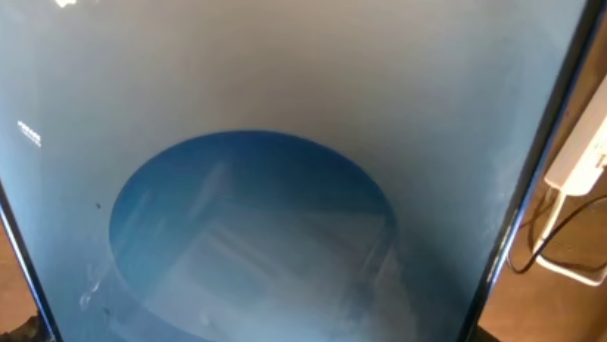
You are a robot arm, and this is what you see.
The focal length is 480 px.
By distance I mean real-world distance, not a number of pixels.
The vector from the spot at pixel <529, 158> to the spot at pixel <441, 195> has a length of 1.2 centimeters.
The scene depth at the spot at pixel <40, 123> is 5.8 centimeters.
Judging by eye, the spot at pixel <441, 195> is 6.6 centimeters from the camera.
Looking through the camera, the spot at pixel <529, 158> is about 6.3 centimeters away.
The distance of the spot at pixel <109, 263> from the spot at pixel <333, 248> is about 3.4 centimeters.
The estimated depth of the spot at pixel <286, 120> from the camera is 6.0 centimeters.
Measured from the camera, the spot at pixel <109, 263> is 7.0 centimeters away.
